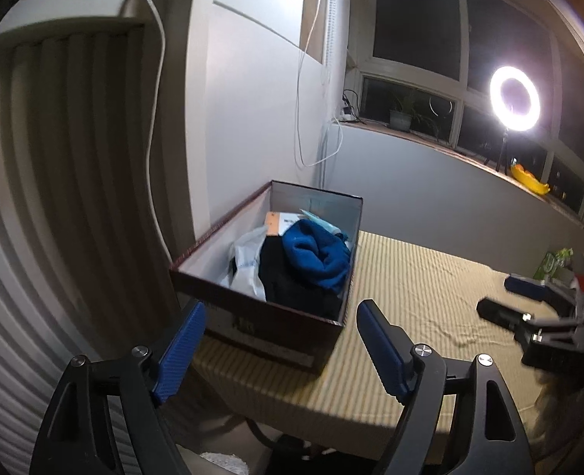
Please report the distance between the lens and the spot at pixel <194, 171>. No need to be exact. Use a full sentence. The z-distance from the camera to the spot at pixel <194, 171> is 24 cm.
For this image, determine the depth of the dark garment. No need to be exact. Use a full sentence. Write "null" for anything that's not in the picture. The dark garment sits 29 cm from the camera.
How far apart are the spot at pixel <251, 301> and the spot at pixel <358, 48> in real space, point to point? No need to be exact. Use a full sentence. The segment joining the spot at pixel <251, 301> and the spot at pixel <358, 48> has a length of 152 cm.
